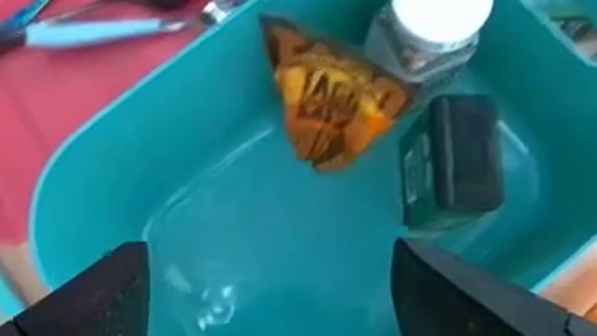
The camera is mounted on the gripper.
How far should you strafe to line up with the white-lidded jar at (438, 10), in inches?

Taken left-right from the claw, the white-lidded jar at (438, 10) is located 3.5 inches right.

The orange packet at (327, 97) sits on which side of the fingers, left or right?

Horizontally, the orange packet at (327, 97) is offset from the gripper to the right.

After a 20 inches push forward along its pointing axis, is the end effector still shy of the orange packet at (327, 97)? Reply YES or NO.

NO

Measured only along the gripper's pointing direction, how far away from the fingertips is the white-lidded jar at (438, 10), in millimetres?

The approach depth from the fingertips to the white-lidded jar at (438, 10) is about 194 millimetres.

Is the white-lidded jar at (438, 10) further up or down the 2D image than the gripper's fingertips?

In the 2D image, the white-lidded jar at (438, 10) appears further up.

